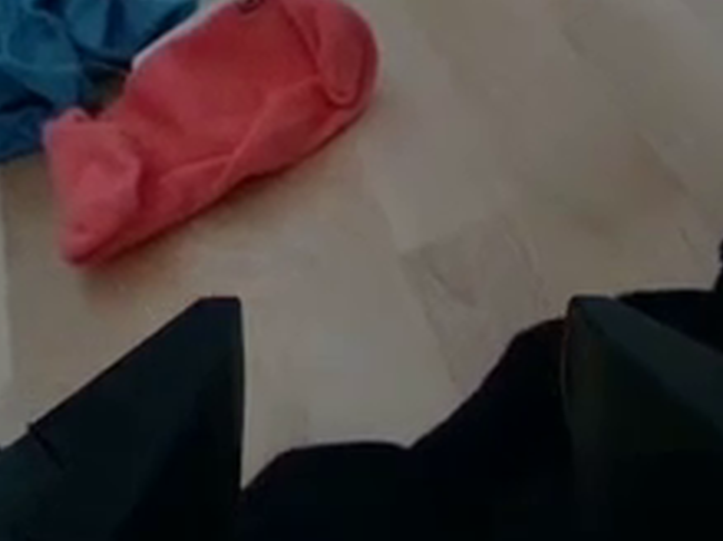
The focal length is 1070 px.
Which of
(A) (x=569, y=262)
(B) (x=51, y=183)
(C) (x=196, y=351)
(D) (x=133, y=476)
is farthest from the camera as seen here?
(B) (x=51, y=183)

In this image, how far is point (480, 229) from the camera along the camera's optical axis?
0.342 m

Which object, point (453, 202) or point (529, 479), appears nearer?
point (529, 479)

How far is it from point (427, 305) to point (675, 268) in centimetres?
7.2

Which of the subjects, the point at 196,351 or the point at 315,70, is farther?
the point at 315,70

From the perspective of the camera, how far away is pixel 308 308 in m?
0.338

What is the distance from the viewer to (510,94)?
1.240 ft

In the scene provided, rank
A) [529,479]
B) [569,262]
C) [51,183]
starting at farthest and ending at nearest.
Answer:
1. [51,183]
2. [569,262]
3. [529,479]

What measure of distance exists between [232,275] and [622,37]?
6.37 inches

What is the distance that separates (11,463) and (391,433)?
0.238 metres

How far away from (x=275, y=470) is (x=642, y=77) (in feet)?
0.604

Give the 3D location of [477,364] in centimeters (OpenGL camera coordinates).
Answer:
(3.2, -2.6, -31.2)

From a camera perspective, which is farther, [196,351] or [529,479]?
[529,479]

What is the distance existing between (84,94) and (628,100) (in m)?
0.200

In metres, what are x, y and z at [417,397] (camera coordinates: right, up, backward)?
(0.015, -0.035, -0.309)

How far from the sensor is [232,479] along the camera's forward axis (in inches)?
3.86

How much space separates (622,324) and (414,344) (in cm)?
22.2

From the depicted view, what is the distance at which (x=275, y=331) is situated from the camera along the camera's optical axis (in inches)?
13.19

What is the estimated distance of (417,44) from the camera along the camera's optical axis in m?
0.405

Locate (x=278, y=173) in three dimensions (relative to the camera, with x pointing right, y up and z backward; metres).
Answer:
(-0.030, 0.035, -0.379)

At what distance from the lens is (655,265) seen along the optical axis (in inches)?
12.57

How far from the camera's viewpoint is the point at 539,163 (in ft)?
1.159

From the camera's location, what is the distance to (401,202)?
1.170 feet
